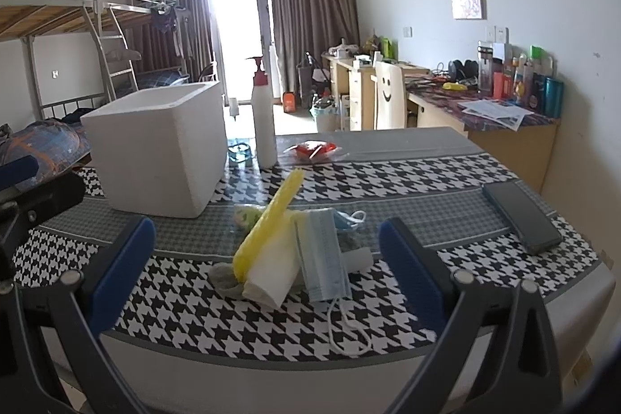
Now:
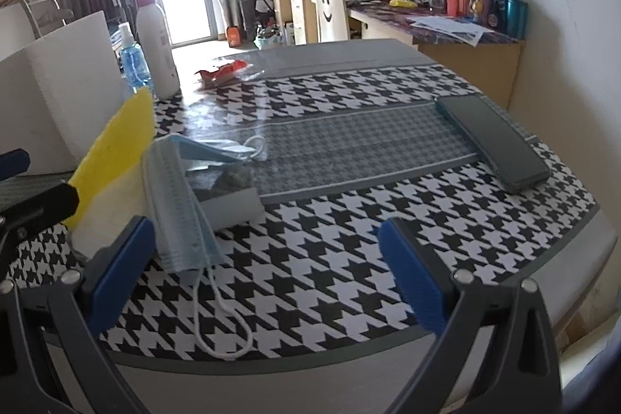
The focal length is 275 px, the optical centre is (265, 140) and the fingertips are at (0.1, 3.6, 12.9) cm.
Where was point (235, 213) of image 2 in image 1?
[355, 264]
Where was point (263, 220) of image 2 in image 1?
[369, 270]
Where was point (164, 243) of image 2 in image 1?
[316, 280]
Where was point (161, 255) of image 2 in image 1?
[312, 289]
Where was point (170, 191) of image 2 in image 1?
[322, 245]
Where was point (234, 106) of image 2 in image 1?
[331, 183]
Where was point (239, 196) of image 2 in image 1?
[358, 252]
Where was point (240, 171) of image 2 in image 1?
[356, 236]
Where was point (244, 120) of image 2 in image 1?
[342, 197]
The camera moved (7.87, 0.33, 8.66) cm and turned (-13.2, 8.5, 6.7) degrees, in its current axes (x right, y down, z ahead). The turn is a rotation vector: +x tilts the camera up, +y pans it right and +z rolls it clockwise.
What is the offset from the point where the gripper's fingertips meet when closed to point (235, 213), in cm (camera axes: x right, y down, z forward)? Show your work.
Same point in image 1: (355, 264)
Lens distortion: too large to triangulate
Depth by eye ≈ 18.4 cm
Right of the camera = (x - centre x) × depth / focal length = (235 - 265) × 18.4 / 275 = -2.0 cm
Down from the camera = (y - centre y) × depth / focal length = (213 - 140) × 18.4 / 275 = 4.9 cm
From the fingertips = (right, down, depth) - fingertips = (-2.0, 4.9, 18.4) - (0.1, 3.6, 12.9) = (-2.1, 1.3, 5.5) cm
Between the fingers? no
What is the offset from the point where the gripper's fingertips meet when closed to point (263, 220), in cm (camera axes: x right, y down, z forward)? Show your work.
Same point in image 1: (369, 270)
Lens distortion: too large to triangulate
Depth by eye ≈ 19.3 cm
Right of the camera = (x - centre x) × depth / focal length = (263 - 265) × 19.3 / 275 = -0.1 cm
Down from the camera = (y - centre y) × depth / focal length = (220 - 140) × 19.3 / 275 = 5.6 cm
From the fingertips = (right, down, depth) - fingertips = (-0.1, 5.6, 19.3) - (0.1, 3.6, 12.9) = (-0.2, 2.0, 6.4) cm
Between the fingers? no
